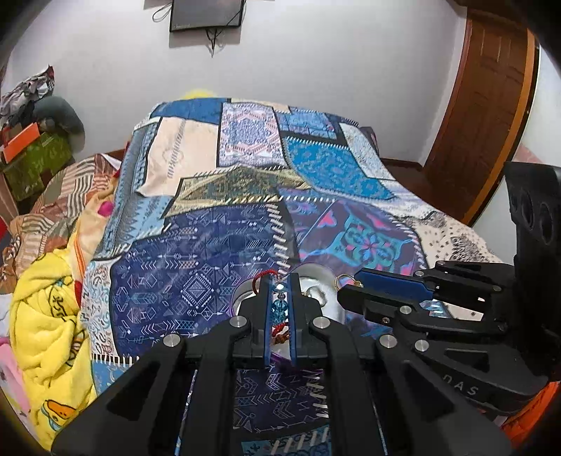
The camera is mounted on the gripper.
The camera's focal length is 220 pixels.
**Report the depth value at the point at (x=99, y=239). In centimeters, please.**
Around 27.2 cm.

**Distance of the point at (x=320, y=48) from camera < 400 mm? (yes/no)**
no

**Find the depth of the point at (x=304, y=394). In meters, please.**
Approximately 0.137 m.

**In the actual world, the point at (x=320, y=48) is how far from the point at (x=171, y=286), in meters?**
I get 1.480 m.

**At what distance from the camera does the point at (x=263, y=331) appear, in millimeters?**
Its depth is about 76 mm.

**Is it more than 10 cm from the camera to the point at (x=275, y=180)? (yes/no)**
yes

